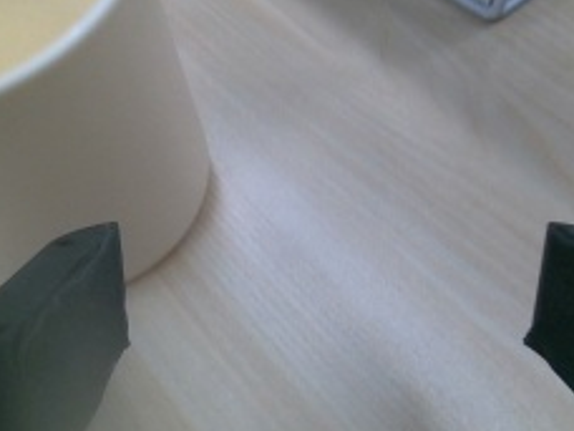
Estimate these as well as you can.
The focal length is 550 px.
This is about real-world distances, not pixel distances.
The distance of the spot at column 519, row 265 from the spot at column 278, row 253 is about 7.5 cm.
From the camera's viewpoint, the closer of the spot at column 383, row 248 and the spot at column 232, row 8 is the spot at column 383, row 248.
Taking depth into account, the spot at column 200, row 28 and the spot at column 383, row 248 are 11.8 cm apart.
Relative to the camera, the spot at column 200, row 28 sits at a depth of 22.0 cm.
